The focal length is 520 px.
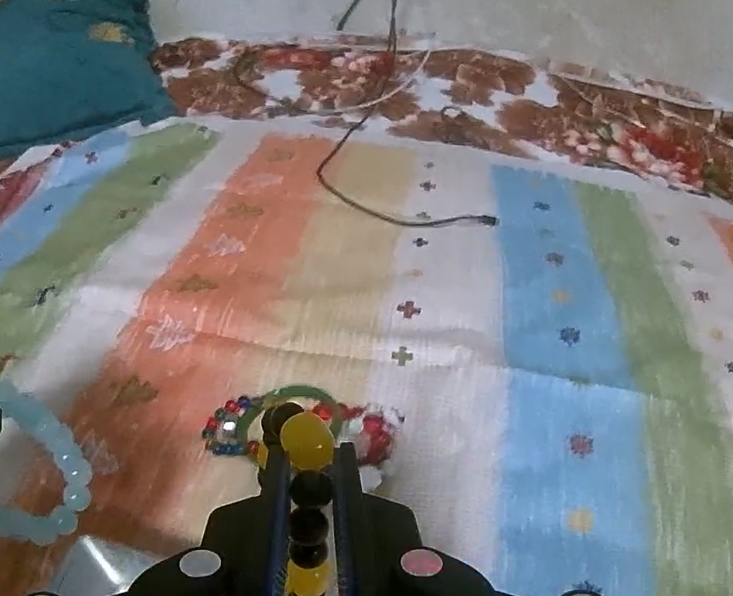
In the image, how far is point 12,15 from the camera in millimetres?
818

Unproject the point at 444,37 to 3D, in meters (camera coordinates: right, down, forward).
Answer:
(0.160, -0.511, 0.933)

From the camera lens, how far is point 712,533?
0.284 m

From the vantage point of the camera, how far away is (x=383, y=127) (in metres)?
0.755

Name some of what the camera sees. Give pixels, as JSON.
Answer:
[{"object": "yellow-and-black bead bracelet", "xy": [304, 441]}]

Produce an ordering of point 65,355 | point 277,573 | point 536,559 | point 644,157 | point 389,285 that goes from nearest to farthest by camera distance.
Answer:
point 277,573
point 536,559
point 65,355
point 389,285
point 644,157

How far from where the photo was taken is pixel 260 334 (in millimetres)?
414

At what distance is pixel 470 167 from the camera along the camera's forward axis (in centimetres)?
66.8

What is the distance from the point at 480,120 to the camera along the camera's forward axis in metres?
0.786

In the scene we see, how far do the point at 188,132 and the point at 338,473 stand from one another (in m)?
0.716

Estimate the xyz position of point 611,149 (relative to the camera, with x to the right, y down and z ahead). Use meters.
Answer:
(0.401, -0.246, 0.763)

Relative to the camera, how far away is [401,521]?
0.090m

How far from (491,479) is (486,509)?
22 mm

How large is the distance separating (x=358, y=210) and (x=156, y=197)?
236 mm

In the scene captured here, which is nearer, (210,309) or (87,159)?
(210,309)

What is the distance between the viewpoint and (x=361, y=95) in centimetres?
82.3

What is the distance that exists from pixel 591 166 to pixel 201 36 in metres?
0.824

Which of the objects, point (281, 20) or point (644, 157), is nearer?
point (644, 157)
